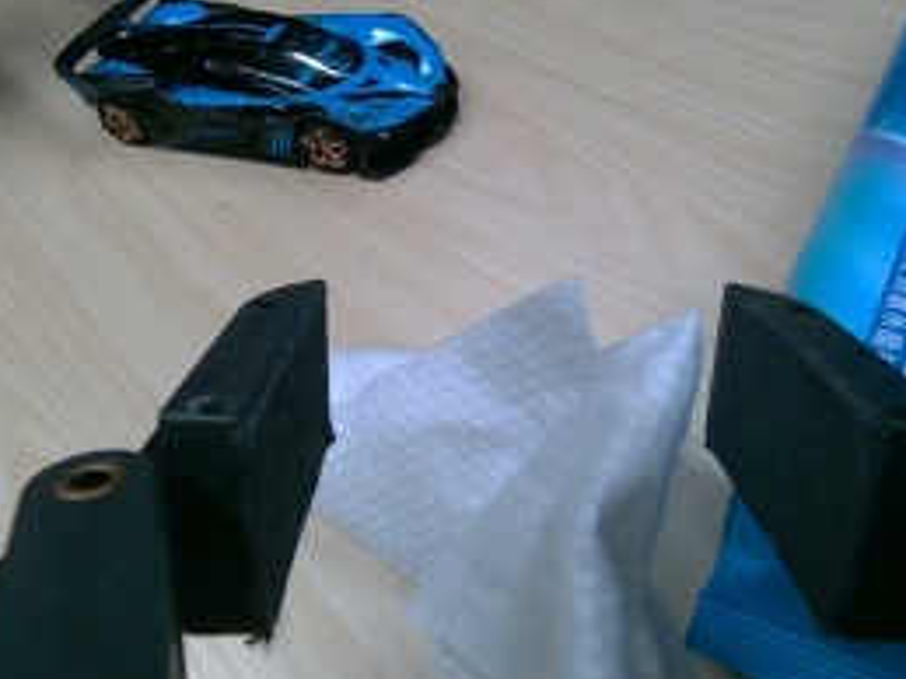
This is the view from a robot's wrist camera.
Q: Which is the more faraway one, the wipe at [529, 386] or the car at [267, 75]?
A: The car is further.
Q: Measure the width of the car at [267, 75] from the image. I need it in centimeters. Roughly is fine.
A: That'd be about 5 cm.
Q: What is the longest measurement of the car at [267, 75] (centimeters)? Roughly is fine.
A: Approximately 15 cm.
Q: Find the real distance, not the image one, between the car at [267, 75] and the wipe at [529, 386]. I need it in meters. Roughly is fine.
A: 0.16 m or so.
